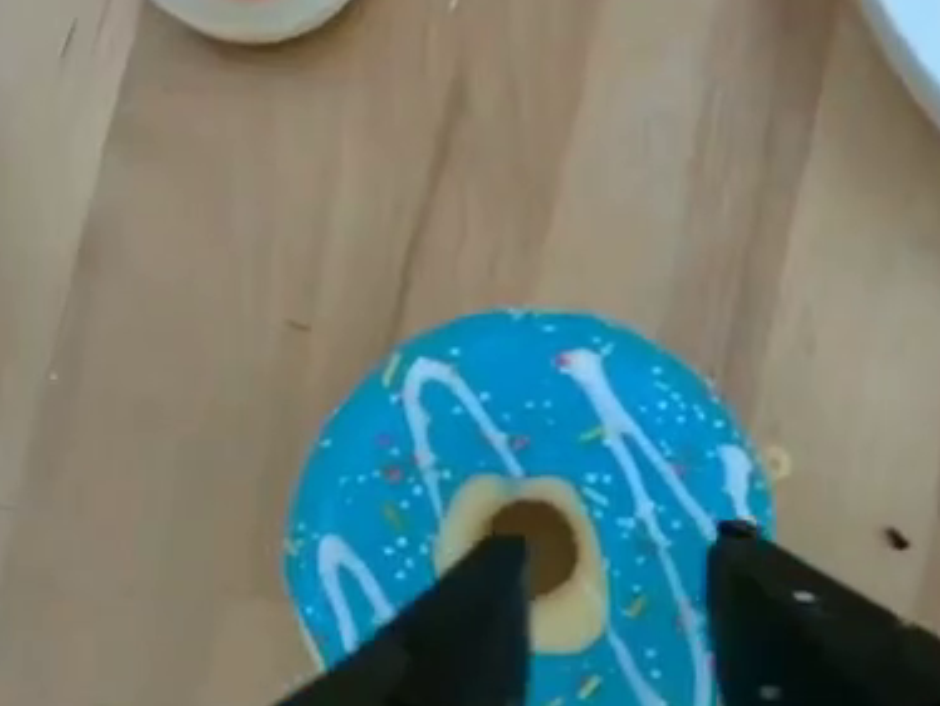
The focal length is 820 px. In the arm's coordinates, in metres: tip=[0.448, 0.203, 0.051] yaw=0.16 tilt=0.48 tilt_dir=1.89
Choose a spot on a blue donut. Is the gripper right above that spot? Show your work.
Blue donut: at (516, 395)
Where the gripper would land: (617, 544)
Offset right in the image ≈ -0.015 m
Offset up in the image ≈ 0.024 m
Image right, in the arm's axes = (cos(yaw), sin(yaw)) = (cos(0.16), sin(0.16)) = (0.987, 0.159)
Image up, in the arm's axes = (-sin(yaw), cos(yaw)) = (-0.159, 0.987)
Move = offset right * image right + offset up * image up = -0.015 * (0.987, 0.159) + 0.024 * (-0.159, 0.987) = (-0.019, 0.021) m
Target = tip + move = (0.448, 0.203) + (-0.019, 0.021) = (0.429, 0.224) m
Distance to move = sqrt((-0.019)^2 + 0.021^2) = 0.028 m
Lined up (within 0.02 m)? 0.028 >= 0.02, so no
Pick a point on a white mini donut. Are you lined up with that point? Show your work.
White mini donut: at (237, 18)
Where the gripper would land: (617, 544)
Offset right in the image ≈ -0.070 m
Offset up in the image ≈ 0.098 m
Image right, in the arm's axes = (cos(yaw), sin(yaw)) = (cos(0.16), sin(0.16)) = (0.987, 0.159)
Image up, in the arm's axes = (-sin(yaw), cos(yaw)) = (-0.159, 0.987)
Move = offset right * image right + offset up * image up = -0.070 * (0.987, 0.159) + 0.098 * (-0.159, 0.987) = (-0.085, 0.086) m
Target = tip + move = (0.448, 0.203) + (-0.085, 0.086) = (0.363, 0.289) m
Distance to move = sqrt((-0.085)^2 + 0.086^2) = 0.121 m
Lined up (within 0.02 m)? 0.121 >= 0.02, so no
